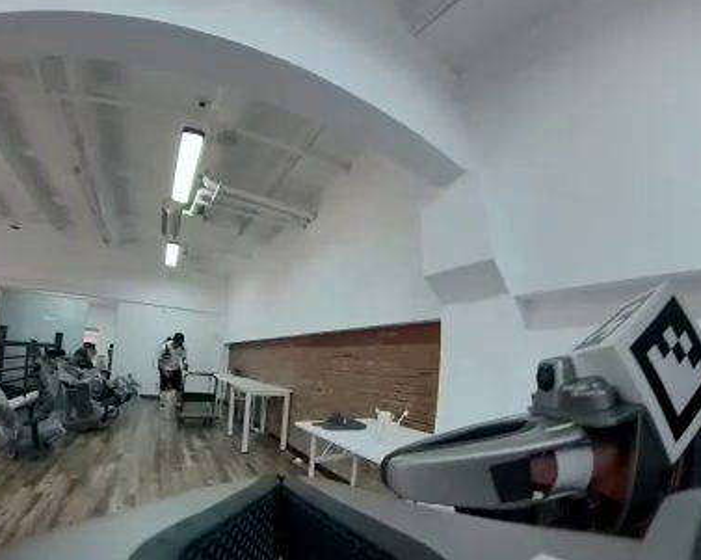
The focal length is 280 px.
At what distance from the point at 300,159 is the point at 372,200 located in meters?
1.008

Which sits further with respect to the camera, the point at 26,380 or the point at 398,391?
the point at 26,380

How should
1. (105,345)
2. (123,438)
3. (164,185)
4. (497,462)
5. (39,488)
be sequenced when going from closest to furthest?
(497,462) → (39,488) → (123,438) → (164,185) → (105,345)

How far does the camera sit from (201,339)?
4850 millimetres

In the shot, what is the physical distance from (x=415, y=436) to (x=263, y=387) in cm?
236.4

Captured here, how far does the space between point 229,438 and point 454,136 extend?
3.848m

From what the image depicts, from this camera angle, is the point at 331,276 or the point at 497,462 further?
the point at 331,276

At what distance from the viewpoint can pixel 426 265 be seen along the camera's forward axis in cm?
161.0

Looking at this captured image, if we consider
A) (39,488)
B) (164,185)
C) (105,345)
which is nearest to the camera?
(39,488)

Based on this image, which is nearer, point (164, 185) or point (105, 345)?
point (164, 185)

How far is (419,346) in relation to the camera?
1.940m

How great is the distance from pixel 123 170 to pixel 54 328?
11.467 ft

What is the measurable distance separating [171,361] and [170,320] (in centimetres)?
124.5

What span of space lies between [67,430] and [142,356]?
2384 millimetres

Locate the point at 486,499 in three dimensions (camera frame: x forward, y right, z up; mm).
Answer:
(104, 69, -95)

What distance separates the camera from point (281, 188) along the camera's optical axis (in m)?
3.406

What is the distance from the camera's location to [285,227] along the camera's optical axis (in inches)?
156.98

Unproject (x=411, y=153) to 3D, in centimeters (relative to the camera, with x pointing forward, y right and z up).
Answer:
(142.6, 31.6, 63.0)

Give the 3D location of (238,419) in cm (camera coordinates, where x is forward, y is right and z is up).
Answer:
(386.8, -174.3, -223.1)

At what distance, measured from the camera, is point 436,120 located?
146.8cm

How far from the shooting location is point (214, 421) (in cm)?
374.2

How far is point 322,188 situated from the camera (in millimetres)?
3350

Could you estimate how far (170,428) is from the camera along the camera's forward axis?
114.98 inches
